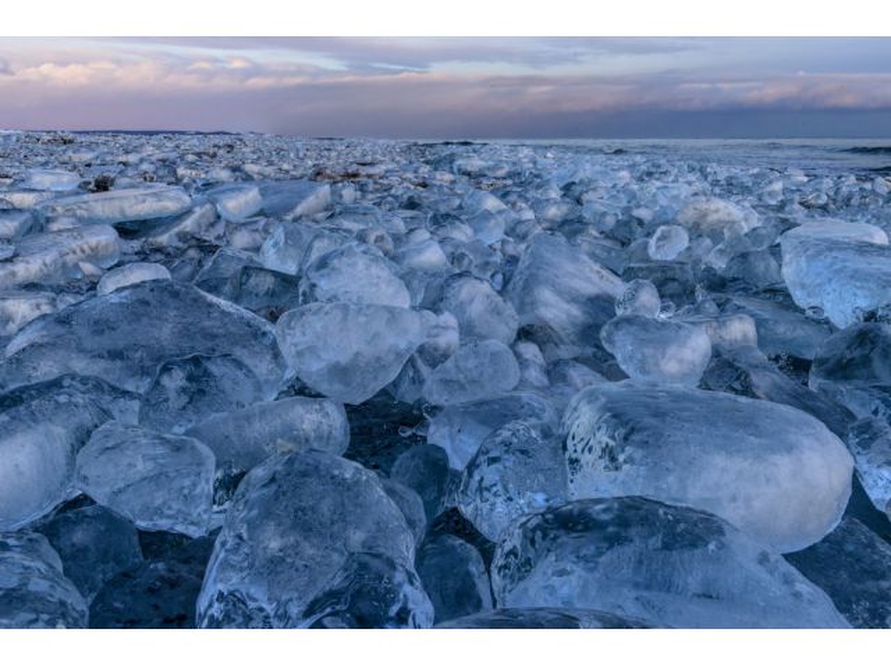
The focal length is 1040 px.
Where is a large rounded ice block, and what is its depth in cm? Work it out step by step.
Pixel: (653, 569)
Edges: (500, 544), (831, 603)
Size in pixels = sqrt((831 - 500)^2 + (603 - 544)^2) = 336 px
True size ≈ 32.0 cm
Depth = focal length * true size / size in pixels = 1040 * 32.0 / 336 = 99.0 cm
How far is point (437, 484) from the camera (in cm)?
127.4
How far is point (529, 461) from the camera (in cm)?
120.1
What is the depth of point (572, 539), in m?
1.006
